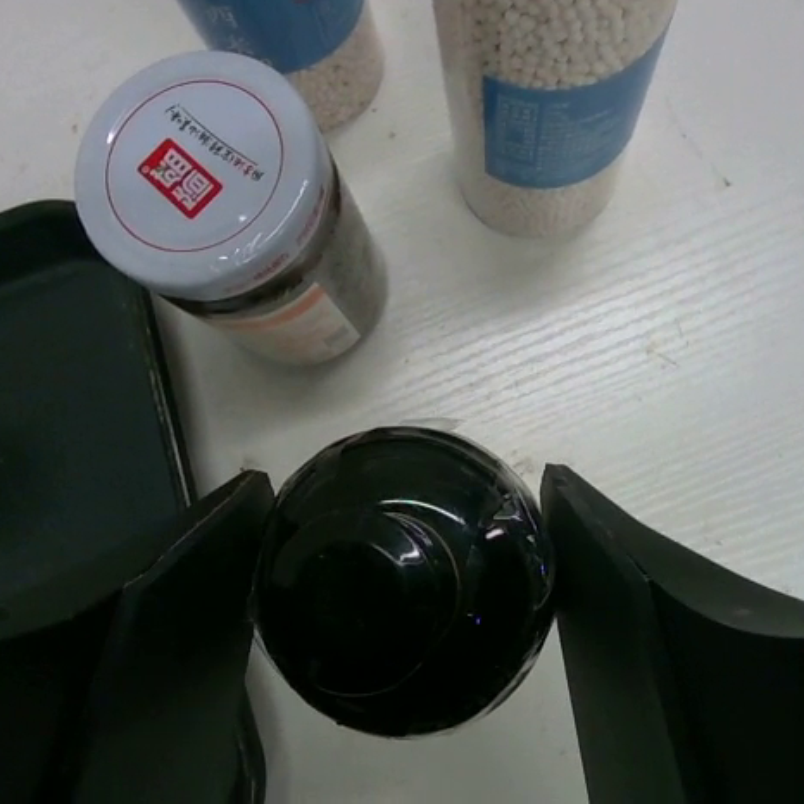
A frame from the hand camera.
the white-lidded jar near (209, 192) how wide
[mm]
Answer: roughly 56 mm
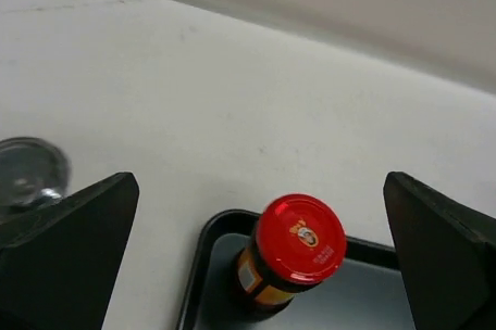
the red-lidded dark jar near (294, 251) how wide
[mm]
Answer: roughly 60 mm
